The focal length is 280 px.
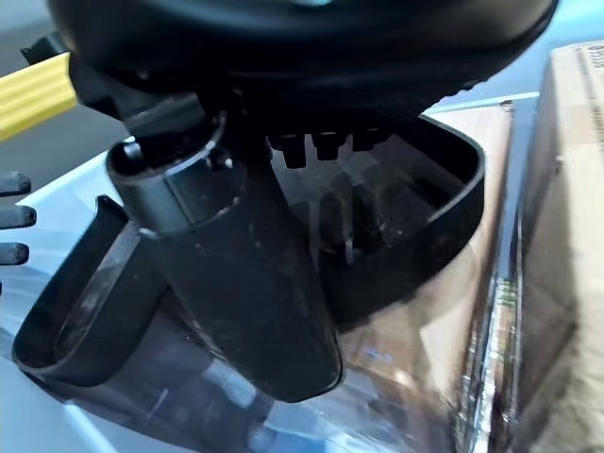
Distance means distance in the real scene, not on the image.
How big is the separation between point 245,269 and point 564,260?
97 mm

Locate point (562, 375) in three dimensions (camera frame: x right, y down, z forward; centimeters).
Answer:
(6.4, 3.4, 6.9)

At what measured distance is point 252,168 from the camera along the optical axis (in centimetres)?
5.7

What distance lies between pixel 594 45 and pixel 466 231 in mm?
179

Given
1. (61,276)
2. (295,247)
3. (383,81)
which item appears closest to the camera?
(383,81)

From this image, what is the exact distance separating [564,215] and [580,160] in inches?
1.35

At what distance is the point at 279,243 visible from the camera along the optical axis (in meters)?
0.064

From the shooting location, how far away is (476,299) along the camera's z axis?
0.128 metres

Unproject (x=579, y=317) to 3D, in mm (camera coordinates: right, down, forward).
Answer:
(69, 20, 70)

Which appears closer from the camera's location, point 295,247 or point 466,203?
point 295,247

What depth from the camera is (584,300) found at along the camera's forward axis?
71 mm

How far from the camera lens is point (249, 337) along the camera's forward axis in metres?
0.072

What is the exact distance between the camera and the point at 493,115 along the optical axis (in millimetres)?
218

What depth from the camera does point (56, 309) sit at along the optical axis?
238 millimetres

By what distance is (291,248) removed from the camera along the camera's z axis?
0.221ft

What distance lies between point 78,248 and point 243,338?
0.863 ft

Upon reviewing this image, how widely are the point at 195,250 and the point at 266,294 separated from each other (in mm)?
19

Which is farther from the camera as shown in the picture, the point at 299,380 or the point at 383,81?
the point at 299,380

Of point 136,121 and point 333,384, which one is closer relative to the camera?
point 136,121

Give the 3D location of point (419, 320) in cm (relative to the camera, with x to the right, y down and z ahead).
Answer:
(5.3, 3.7, 12.7)

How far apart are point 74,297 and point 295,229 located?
0.271 meters

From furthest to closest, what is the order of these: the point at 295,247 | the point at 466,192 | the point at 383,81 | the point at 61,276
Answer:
the point at 61,276
the point at 466,192
the point at 295,247
the point at 383,81

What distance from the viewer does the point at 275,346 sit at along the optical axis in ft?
0.250
